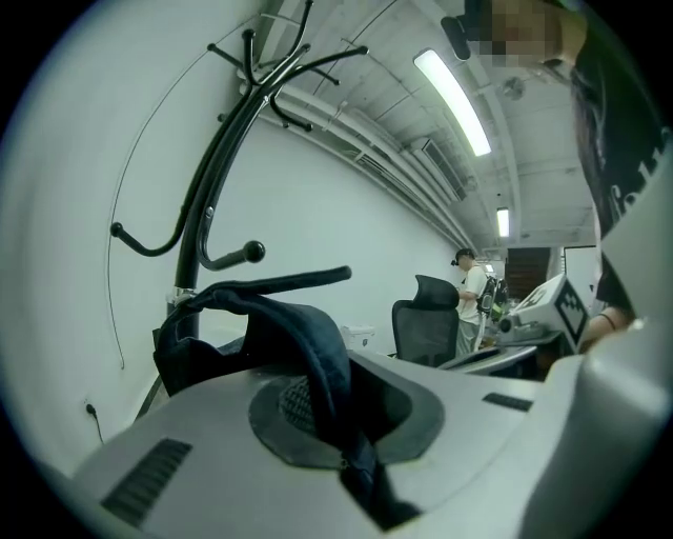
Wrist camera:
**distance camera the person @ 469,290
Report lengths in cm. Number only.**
138.7

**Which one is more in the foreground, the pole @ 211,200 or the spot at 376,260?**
pole @ 211,200

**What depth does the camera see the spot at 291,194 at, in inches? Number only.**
56.9

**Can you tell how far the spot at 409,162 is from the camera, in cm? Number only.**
169.0

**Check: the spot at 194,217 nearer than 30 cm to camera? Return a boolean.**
True

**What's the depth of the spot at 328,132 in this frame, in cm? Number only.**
153.0

